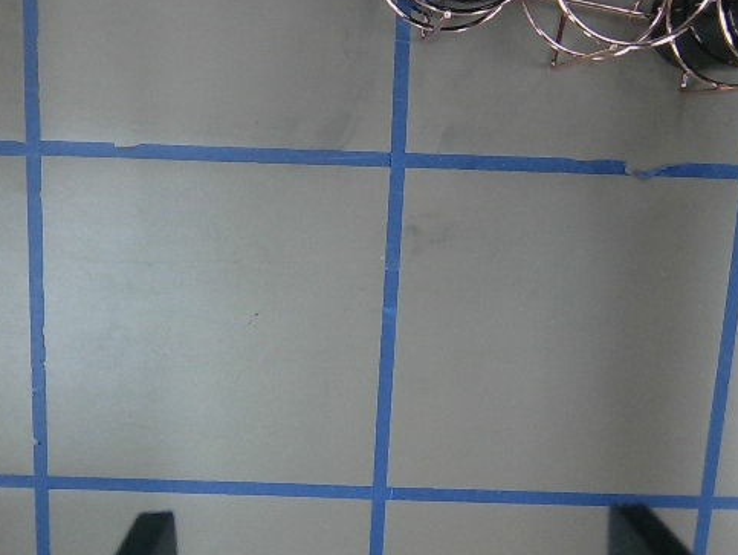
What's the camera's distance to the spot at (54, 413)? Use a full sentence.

The photo places the spot at (54, 413) at a depth of 0.494 meters.

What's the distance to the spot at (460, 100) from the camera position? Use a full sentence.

The distance from the camera to the spot at (460, 100) is 0.465 meters.

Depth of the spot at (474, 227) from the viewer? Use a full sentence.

Along the camera's viewing axis, the spot at (474, 227) is 0.482 meters out.

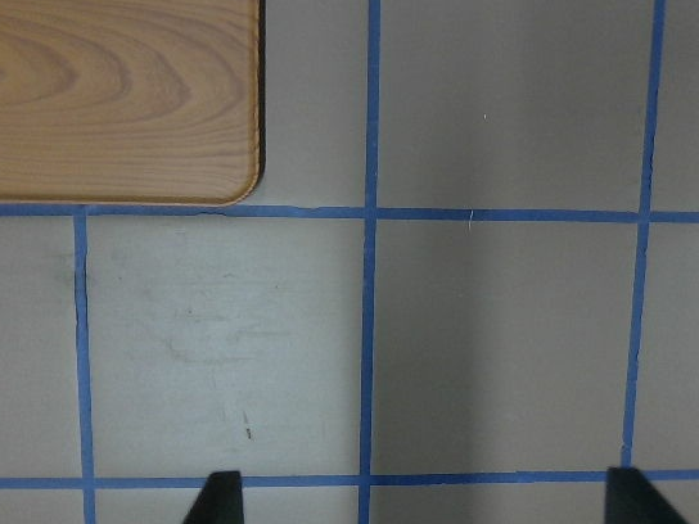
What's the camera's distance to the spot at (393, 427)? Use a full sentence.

The photo places the spot at (393, 427) at a depth of 0.526 meters.

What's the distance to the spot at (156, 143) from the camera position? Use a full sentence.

The distance from the camera to the spot at (156, 143) is 0.494 meters.

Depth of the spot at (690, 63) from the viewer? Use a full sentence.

Along the camera's viewing axis, the spot at (690, 63) is 0.498 meters out.

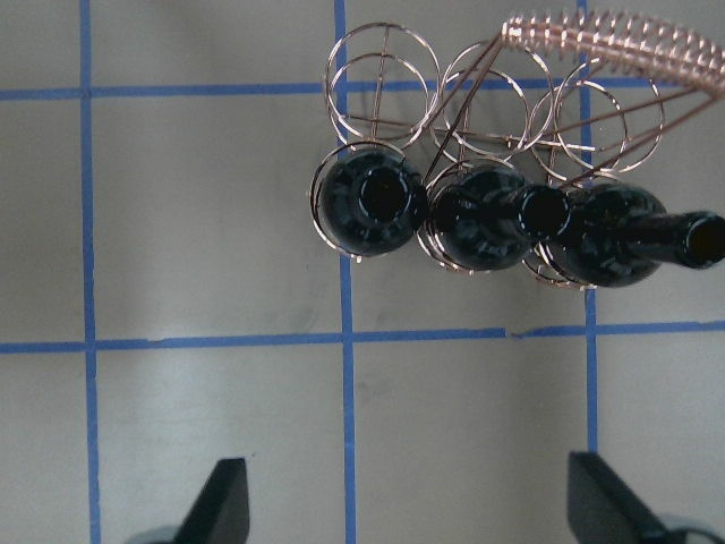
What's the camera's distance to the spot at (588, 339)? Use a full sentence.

The photo places the spot at (588, 339) at a depth of 0.509 meters.

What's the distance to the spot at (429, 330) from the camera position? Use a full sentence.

The distance from the camera to the spot at (429, 330) is 0.504 meters.

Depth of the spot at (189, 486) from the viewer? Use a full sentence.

Along the camera's viewing axis, the spot at (189, 486) is 0.499 meters out.

